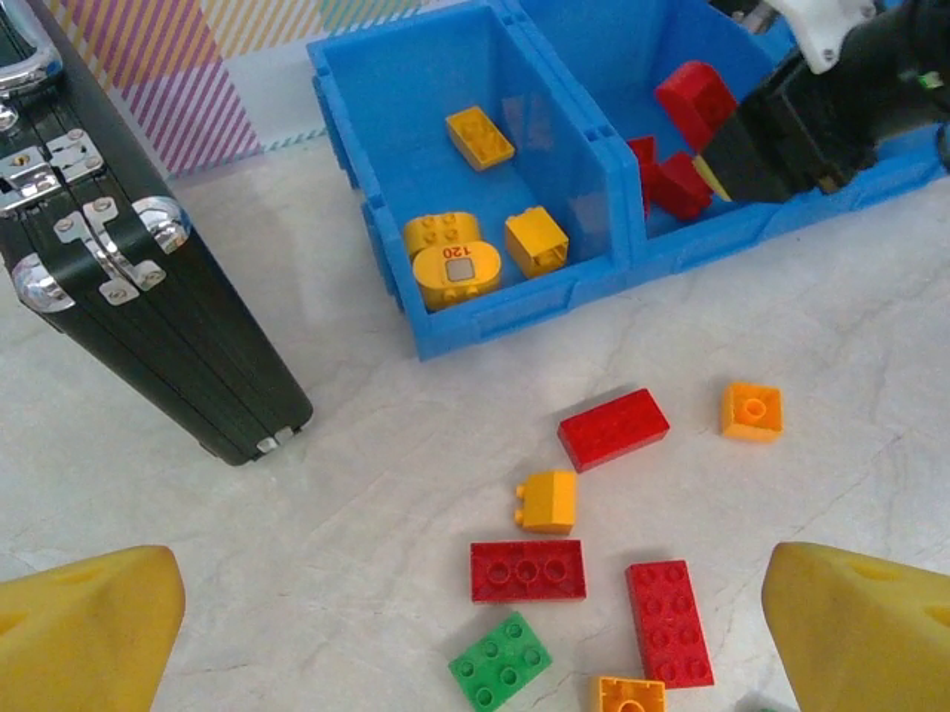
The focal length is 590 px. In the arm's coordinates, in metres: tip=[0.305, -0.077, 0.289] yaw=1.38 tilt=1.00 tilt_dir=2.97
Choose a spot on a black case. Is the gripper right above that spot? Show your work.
Black case: pixel (107, 258)
Where the gripper would land: (488, 671)
Error right in the image: about -0.133 m
Error up in the image: about 0.123 m
Image right, in the arm's axes = (cos(yaw), sin(yaw)) = (cos(1.38), sin(1.38)) = (0.190, 0.982)
Image up, in the arm's axes = (-sin(yaw), cos(yaw)) = (-0.982, 0.190)
Move = error right * image right + error up * image up = -0.133 * (0.190, 0.982) + 0.123 * (-0.982, 0.190) = (-0.146, -0.107) m
Target = tip + move = (0.305, -0.077) + (-0.146, -0.107) = (0.159, -0.184) m
Distance to move = sqrt((-0.146)^2 + (-0.107)^2) = 0.181 m
Lined up (within 0.02 m)? 0.181 >= 0.02, so no
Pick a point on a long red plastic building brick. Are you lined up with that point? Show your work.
Long red plastic building brick: pixel (674, 653)
Where the gripper would land: (488, 671)
Error right in the image: about 0.099 m
Error up in the image: about 0.007 m
Image right, in the arm's axes = (cos(yaw), sin(yaw)) = (cos(1.38), sin(1.38)) = (0.190, 0.982)
Image up, in the arm's axes = (-sin(yaw), cos(yaw)) = (-0.982, 0.190)
Move = error right * image right + error up * image up = 0.099 * (0.190, 0.982) + 0.007 * (-0.982, 0.190) = (0.012, 0.099) m
Target = tip + move = (0.305, -0.077) + (0.012, 0.099) = (0.317, 0.022) m
Distance to move = sqrt(0.012^2 + 0.099^2) = 0.100 m
Lined up (within 0.02 m)? 0.100 >= 0.02, so no
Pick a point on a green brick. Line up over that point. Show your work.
Green brick: pixel (509, 656)
Where the gripper would land: (488, 671)
Error right in the image: about 0.012 m
Error up in the image: about 0.006 m
Image right, in the arm's axes = (cos(yaw), sin(yaw)) = (cos(1.38), sin(1.38)) = (0.190, 0.982)
Image up, in the arm's axes = (-sin(yaw), cos(yaw)) = (-0.982, 0.190)
Move = error right * image right + error up * image up = 0.012 * (0.190, 0.982) + 0.006 * (-0.982, 0.190) = (-0.004, 0.013) m
Target = tip + move = (0.305, -0.077) + (-0.004, 0.013) = (0.301, -0.064) m
Distance to move = sqrt((-0.004)^2 + 0.013^2) = 0.014 m
Lined up to begin with (within 0.02 m)? 0.014 < 0.02, so yes
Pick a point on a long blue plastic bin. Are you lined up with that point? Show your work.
Long blue plastic bin: pixel (566, 73)
Where the gripper would land: (488, 671)
Error right in the image: about 0.065 m
Error up in the image: about 0.354 m
Image right, in the arm's axes = (cos(yaw), sin(yaw)) = (cos(1.38), sin(1.38)) = (0.190, 0.982)
Image up, in the arm's axes = (-sin(yaw), cos(yaw)) = (-0.982, 0.190)
Move = error right * image right + error up * image up = 0.065 * (0.190, 0.982) + 0.354 * (-0.982, 0.190) = (-0.335, 0.131) m
Target = tip + move = (0.305, -0.077) + (-0.335, 0.131) = (-0.030, 0.054) m
Distance to move = sqrt((-0.335)^2 + 0.131^2) = 0.360 m
Lined up (within 0.02 m)? 0.360 >= 0.02, so no
